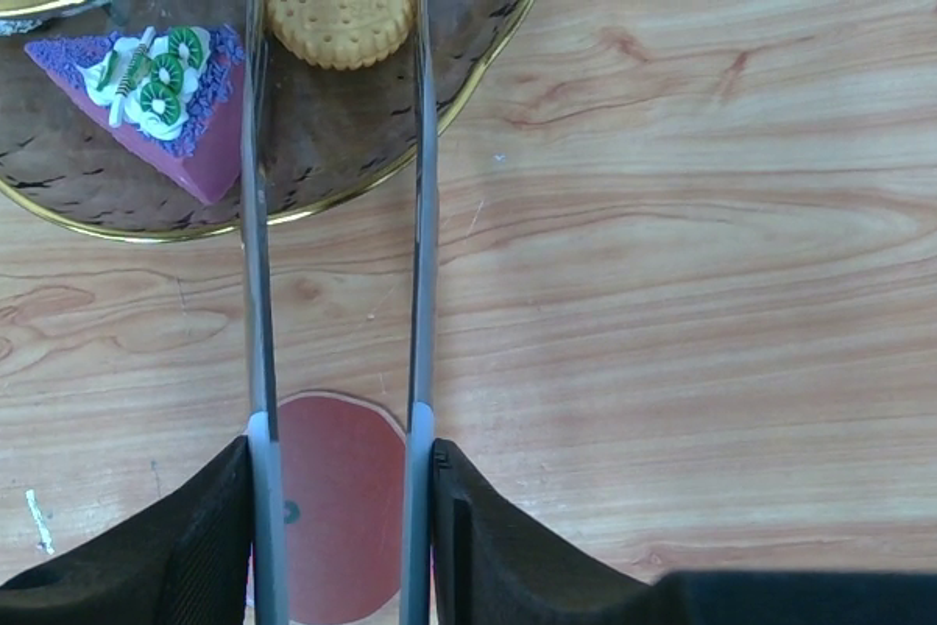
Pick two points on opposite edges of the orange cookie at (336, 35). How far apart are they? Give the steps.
Physical size: about 4.3 cm
Opposite edges: (275, 35), (407, 35)
Size in pixels = 407 - 275 = 132 px
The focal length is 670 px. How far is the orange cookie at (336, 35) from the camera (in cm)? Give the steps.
Distance = focal length * physical size / size in pixels = 670 * 4.3 / 132 = 21.8 cm
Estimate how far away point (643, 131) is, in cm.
23.4
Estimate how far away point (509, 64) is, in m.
0.23
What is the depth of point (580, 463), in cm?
24.1
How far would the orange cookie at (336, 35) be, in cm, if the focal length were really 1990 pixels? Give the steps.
Distance = focal length * physical size / size in pixels = 1990 * 4.3 / 132 = 64.8 cm
